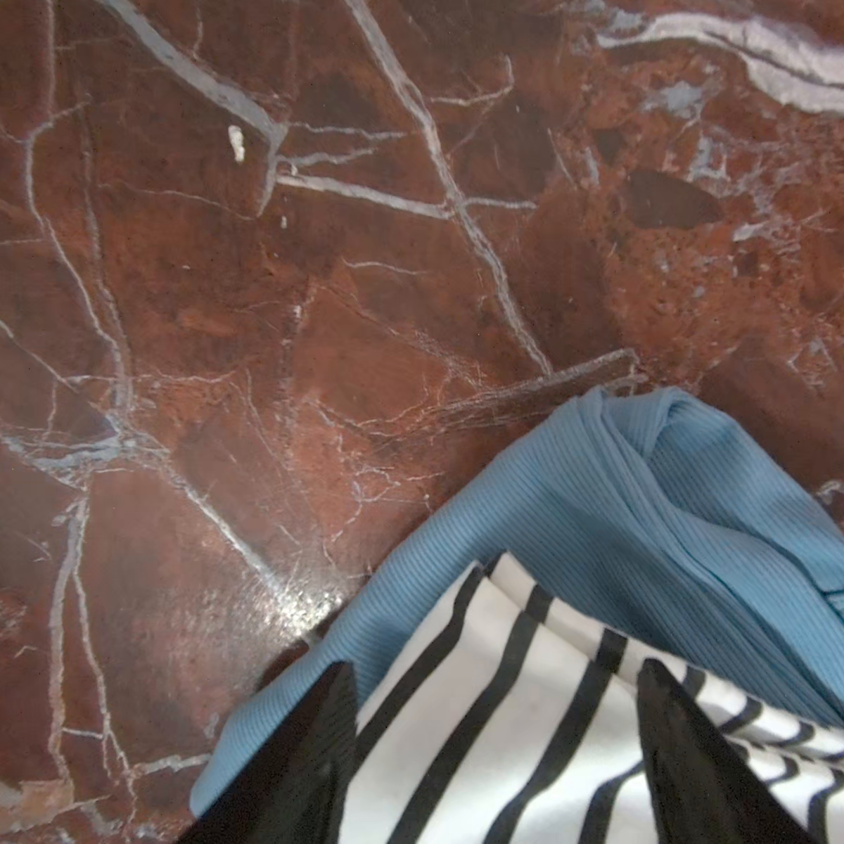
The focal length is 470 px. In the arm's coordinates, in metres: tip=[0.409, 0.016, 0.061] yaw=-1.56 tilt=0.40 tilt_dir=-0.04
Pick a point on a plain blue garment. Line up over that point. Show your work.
Plain blue garment: pixel (793, 608)
Spot straight below the gripper: (490, 620)
Error right in the image ≈ 0.079 m
Error up in the image ≈ 0.002 m
Image right, in the arm's axes = (cos(yaw), sin(yaw)) = (cos(-1.56), sin(-1.56)) = (0.011, -1.000)
Image up, in the arm's axes = (-sin(yaw), cos(yaw)) = (1.000, 0.011)
Move = error right × image right + error up × image up = 0.079 × (0.011, -1.000) + 0.002 × (1.000, 0.011) = (0.003, -0.079) m
New position = tip + move = (0.409, 0.016) + (0.003, -0.079) = (0.412, -0.063) m
Distance to move = √(0.003² + (-0.079)²) = 0.079 m
Lined up before the move (within 0.02 m)? 0.079 ≥ 0.02, so no
